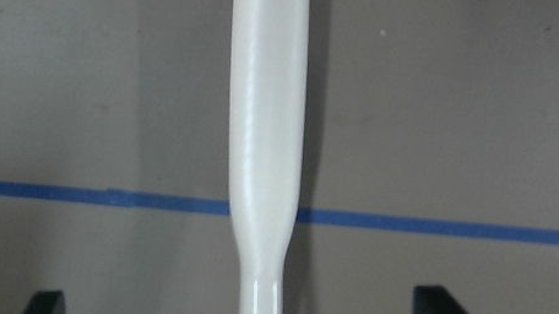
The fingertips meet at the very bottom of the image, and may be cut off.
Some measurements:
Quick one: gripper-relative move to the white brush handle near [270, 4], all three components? right by 2.4 cm, up by 9.3 cm, forward by 12.7 cm
